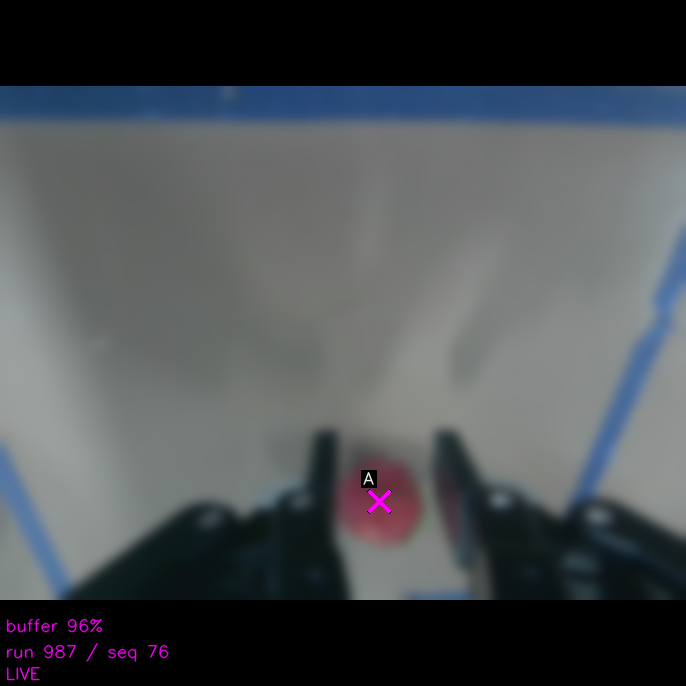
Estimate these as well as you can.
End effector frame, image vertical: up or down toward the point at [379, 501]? down
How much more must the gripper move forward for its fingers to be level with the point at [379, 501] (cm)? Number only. 1.1
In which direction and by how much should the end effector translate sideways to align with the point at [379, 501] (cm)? left: 0.2
